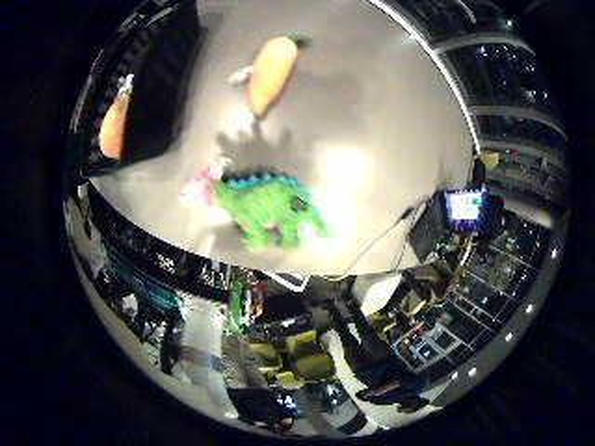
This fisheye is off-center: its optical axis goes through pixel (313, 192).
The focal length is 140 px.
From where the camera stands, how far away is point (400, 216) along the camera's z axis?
1.409ft

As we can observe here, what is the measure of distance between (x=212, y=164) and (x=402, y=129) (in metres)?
0.481

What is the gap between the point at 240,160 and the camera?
239 mm

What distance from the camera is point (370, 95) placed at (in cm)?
30.0

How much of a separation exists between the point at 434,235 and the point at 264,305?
146.8 cm

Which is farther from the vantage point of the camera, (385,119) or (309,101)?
(385,119)

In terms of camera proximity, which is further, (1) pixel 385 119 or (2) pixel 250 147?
(1) pixel 385 119

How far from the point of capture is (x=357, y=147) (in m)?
0.317

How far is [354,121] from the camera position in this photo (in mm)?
300

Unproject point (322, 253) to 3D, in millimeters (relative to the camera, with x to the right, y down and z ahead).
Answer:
(16, 179, 347)

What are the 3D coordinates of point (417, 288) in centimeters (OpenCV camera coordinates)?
(122.7, 125.0, 119.1)

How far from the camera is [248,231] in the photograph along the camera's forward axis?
20.9 centimetres

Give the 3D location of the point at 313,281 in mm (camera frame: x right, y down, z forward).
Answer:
(-32, 952, 1223)

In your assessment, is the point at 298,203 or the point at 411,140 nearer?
the point at 298,203

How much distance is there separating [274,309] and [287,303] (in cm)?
13.9

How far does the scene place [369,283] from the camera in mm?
1133

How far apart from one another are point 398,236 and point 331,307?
1.524 meters

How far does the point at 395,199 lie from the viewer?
1.314 feet

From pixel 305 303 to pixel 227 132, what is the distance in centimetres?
175.6

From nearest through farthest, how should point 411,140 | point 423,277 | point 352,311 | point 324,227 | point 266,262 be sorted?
point 324,227
point 266,262
point 411,140
point 423,277
point 352,311

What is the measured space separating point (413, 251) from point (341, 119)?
65.9cm

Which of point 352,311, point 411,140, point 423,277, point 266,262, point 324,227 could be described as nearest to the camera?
point 324,227

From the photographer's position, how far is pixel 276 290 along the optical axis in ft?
3.674
